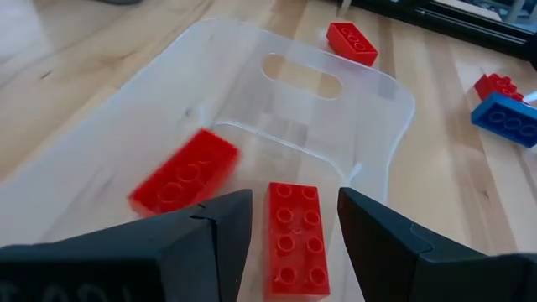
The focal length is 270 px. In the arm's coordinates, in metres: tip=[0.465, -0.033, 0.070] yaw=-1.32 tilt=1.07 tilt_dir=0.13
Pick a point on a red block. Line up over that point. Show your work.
Red block: pixel (351, 46)
Going straight down, the gripper lands at: (268, 252)
Error right in the picture ~ 0.090 m
Error up in the picture ~ 0.233 m
Picture right, in the arm's axes = (cos(yaw), sin(yaw)) = (cos(-1.32), sin(-1.32)) = (0.248, -0.969)
Picture up, in the arm's axes = (-sin(yaw), cos(yaw)) = (0.969, 0.248)
Move = error right * picture right + error up * picture up = 0.090 * (0.248, -0.969) + 0.233 * (0.969, 0.248) = (0.248, -0.029) m
New position = tip + move = (0.465, -0.033) + (0.248, -0.029) = (0.713, -0.062) m
Distance to move = sqrt(0.248**2 + (-0.029)**2) = 0.250 m
Lined up already (within 0.02 m)? 0.250 >= 0.02, so no
